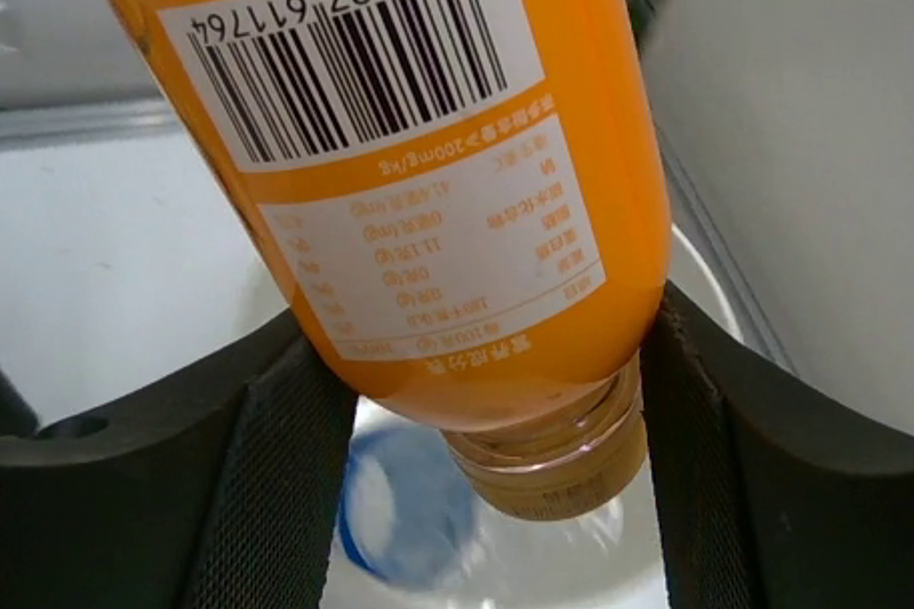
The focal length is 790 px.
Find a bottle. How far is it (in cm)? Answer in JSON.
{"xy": [377, 19], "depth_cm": 7.5}
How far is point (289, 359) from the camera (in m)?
0.102
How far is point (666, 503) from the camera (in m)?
0.113
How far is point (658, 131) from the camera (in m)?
0.752
